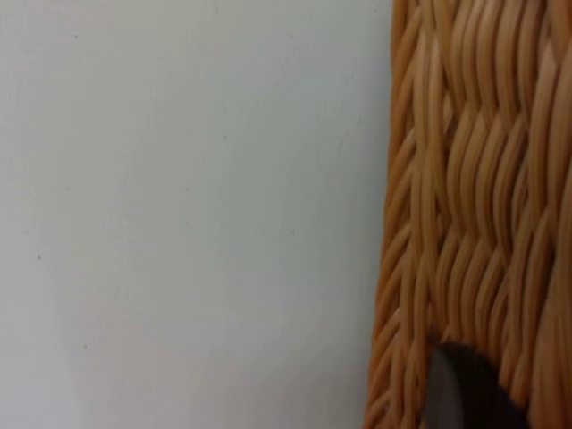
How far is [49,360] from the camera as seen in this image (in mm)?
179

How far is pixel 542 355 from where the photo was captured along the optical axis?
9.2 centimetres

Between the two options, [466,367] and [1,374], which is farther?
[1,374]

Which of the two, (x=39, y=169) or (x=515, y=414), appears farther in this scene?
(x=39, y=169)

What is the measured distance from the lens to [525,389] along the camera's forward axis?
0.097 m

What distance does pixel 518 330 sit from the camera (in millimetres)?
96

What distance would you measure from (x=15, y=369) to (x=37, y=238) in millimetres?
43

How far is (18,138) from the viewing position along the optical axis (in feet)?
0.548

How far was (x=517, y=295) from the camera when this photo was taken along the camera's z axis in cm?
9.5

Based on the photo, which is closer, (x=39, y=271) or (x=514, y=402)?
(x=514, y=402)

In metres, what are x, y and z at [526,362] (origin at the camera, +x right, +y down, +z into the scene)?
(0.041, 0.024, 0.095)

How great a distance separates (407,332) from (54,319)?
11.3 centimetres

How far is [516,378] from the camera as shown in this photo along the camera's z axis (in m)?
0.098

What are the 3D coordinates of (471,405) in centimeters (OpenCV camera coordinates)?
(2.9, 2.8, 8.7)

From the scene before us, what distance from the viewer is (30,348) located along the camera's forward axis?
178mm

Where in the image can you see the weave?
(465, 179)

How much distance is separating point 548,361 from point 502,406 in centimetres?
1.2
